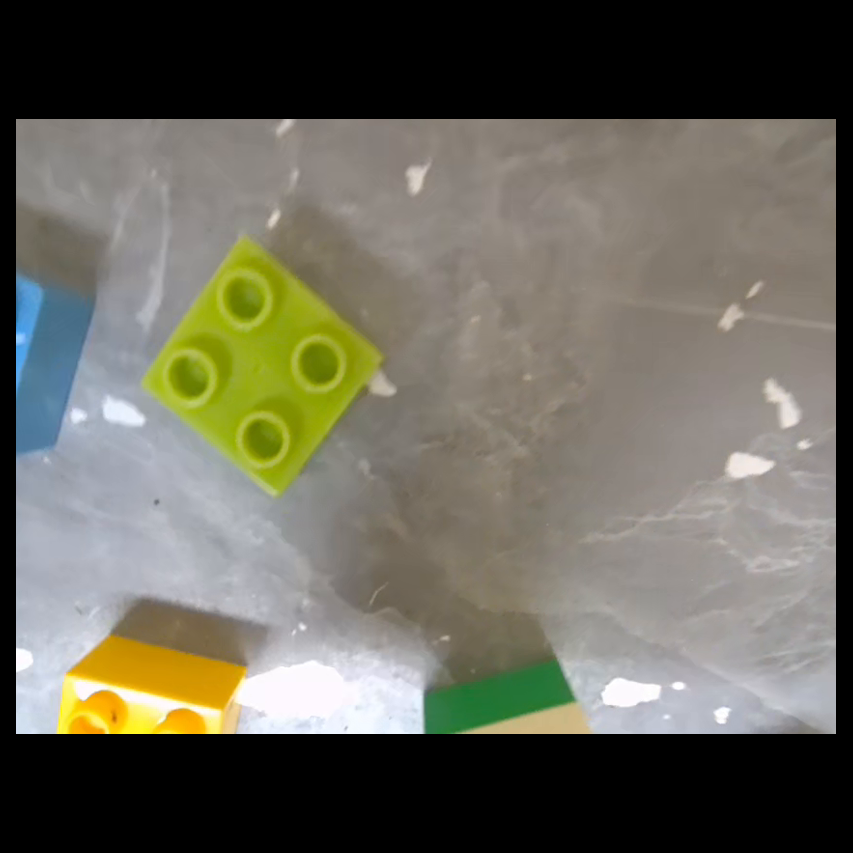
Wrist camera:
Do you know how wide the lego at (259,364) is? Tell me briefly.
3.2 cm
